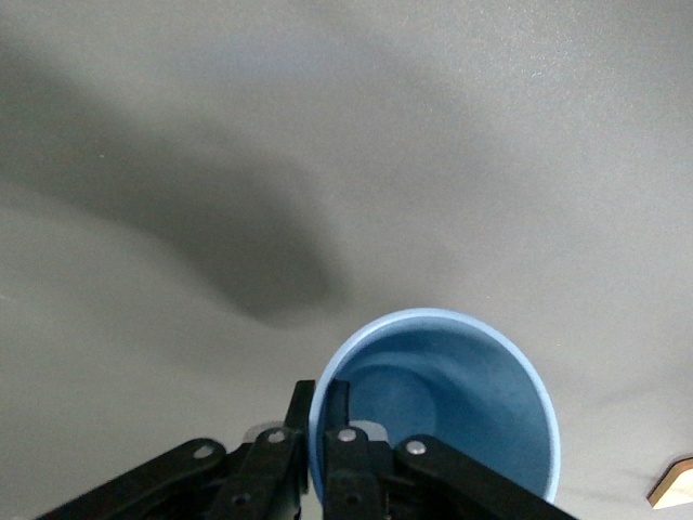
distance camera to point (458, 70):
0.183 m
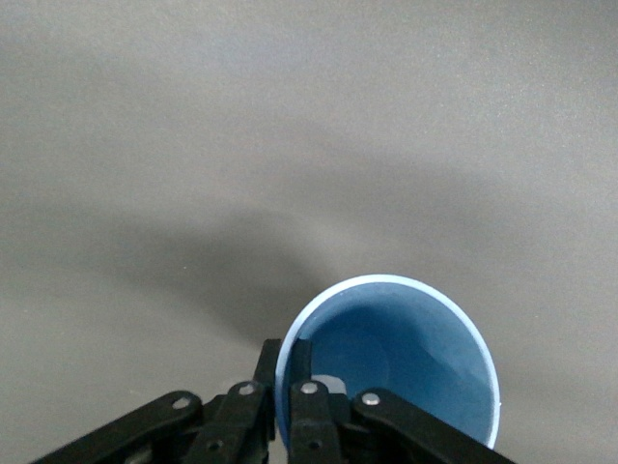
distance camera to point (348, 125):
0.204 m
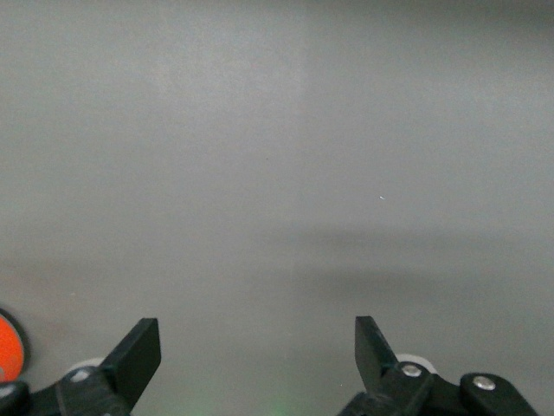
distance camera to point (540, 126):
0.513 m
